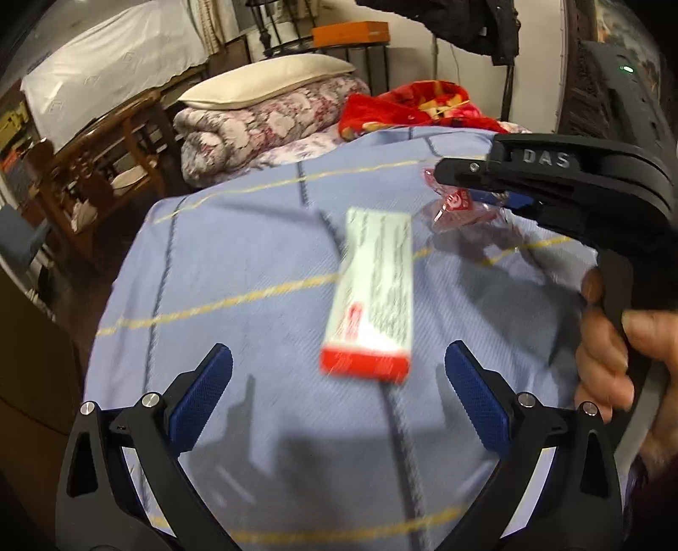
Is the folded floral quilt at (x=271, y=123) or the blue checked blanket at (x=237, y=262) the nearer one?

The blue checked blanket.

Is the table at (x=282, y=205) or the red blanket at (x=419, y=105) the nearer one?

The table.

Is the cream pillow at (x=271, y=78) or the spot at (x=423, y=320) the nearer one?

The spot at (x=423, y=320).

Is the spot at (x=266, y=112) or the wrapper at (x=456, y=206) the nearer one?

The wrapper at (x=456, y=206).

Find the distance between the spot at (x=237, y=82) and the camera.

About 69.1 centimeters.

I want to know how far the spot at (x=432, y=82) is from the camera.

About 68.5 centimeters.

